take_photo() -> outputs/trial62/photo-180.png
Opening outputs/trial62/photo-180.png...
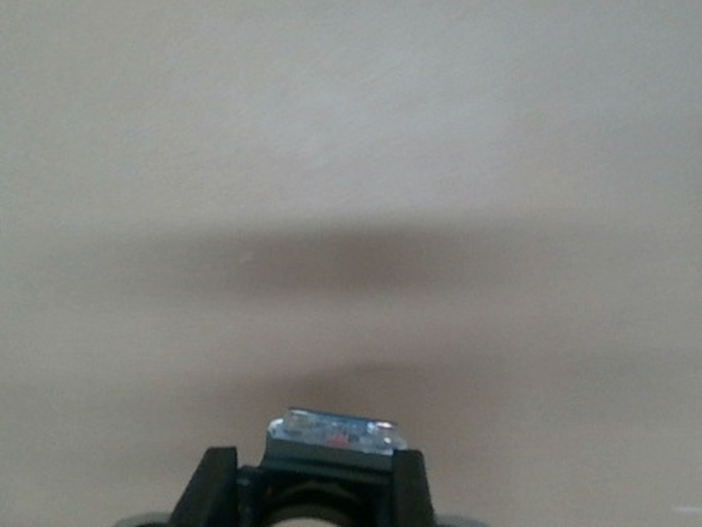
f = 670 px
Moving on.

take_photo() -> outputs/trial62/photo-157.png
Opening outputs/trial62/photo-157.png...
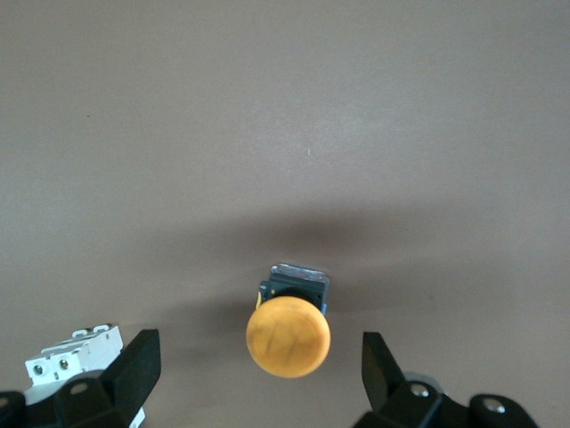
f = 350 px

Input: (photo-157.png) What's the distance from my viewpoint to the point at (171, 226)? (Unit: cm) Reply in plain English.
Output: From the lens, the point at (171, 226) is about 23.8 cm away.
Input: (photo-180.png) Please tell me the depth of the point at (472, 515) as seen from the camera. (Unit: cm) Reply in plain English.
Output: The point at (472, 515) is at a depth of 30.1 cm.
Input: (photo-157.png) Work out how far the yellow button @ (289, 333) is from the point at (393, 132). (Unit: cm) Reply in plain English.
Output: The yellow button @ (289, 333) and the point at (393, 132) sit about 14.0 cm from each other.
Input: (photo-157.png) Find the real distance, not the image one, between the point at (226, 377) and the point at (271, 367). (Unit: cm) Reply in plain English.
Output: The direct distance between the point at (226, 377) and the point at (271, 367) works out to 10.4 cm.
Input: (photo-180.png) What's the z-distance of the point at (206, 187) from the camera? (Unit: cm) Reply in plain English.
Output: The point at (206, 187) sits 28.2 cm from the camera.
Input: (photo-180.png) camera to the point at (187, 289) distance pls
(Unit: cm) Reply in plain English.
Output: Measured from the camera, the point at (187, 289) is 28.8 cm away.
